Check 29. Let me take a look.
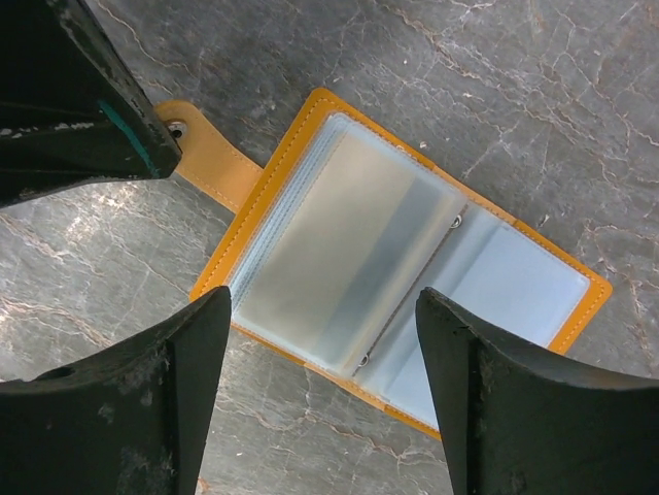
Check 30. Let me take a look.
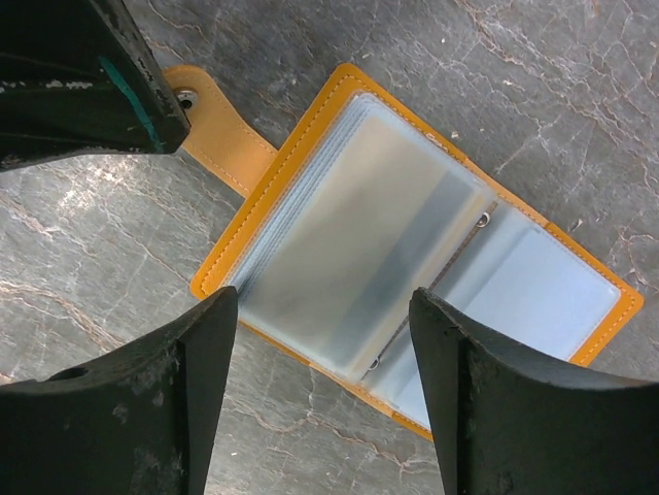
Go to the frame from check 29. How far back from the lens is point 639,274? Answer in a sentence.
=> It's about 18.9 cm away.
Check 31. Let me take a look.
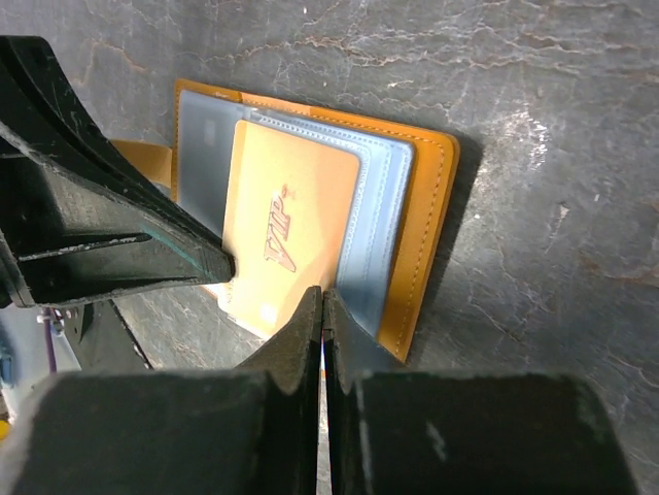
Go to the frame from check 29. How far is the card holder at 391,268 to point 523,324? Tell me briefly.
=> Around 6.7 cm, point to point.
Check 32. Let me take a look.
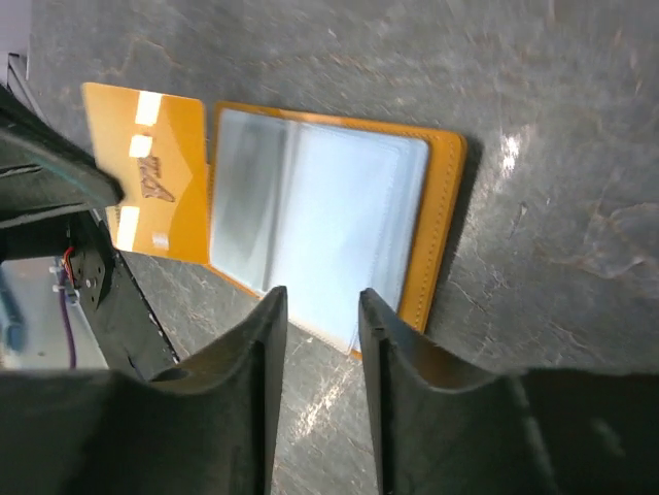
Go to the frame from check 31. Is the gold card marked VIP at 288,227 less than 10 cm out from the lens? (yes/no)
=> No
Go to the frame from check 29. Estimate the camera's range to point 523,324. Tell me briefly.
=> Close to 18.0 cm.
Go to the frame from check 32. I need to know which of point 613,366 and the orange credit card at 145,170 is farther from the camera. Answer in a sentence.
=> The orange credit card at 145,170 is farther.
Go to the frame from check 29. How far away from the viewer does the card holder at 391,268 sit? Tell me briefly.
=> Maybe 16.9 cm.
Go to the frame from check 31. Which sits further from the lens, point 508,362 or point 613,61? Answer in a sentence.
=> Point 508,362 is the farther one.
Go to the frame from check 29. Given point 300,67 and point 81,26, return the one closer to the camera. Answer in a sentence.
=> It's point 81,26.
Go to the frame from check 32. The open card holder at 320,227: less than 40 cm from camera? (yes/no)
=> Yes
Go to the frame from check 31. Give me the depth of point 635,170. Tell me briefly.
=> Approximately 9.3 cm.
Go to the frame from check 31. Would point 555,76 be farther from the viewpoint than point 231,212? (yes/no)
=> No
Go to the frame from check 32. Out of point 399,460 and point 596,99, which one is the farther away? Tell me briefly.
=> Looks like point 596,99.
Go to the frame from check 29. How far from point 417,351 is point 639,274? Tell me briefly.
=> Straight line: 11.4 cm.
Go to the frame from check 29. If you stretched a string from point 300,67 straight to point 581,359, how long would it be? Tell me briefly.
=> Around 18.8 cm, point to point.
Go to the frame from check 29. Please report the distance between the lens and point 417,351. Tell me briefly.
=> 17.7 cm.
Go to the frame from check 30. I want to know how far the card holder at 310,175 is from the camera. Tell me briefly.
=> About 14.8 cm.
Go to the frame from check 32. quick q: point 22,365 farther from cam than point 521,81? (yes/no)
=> Yes
